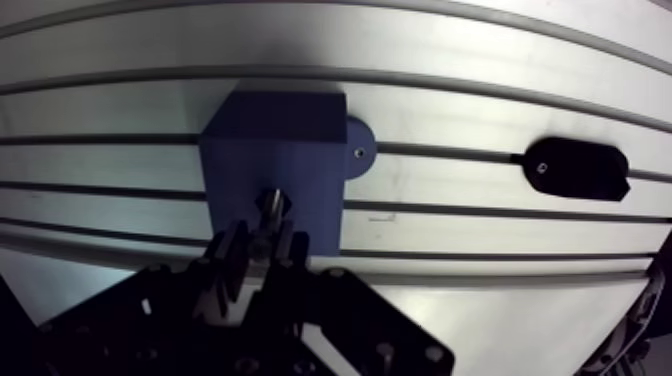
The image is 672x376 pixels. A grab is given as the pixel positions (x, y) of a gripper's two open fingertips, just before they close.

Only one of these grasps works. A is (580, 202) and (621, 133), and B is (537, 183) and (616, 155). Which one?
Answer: A

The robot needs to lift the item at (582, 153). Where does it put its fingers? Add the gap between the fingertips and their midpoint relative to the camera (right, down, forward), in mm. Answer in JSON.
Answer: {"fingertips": [[572, 207], [596, 126]], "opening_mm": 75, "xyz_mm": [198, -23, 252]}

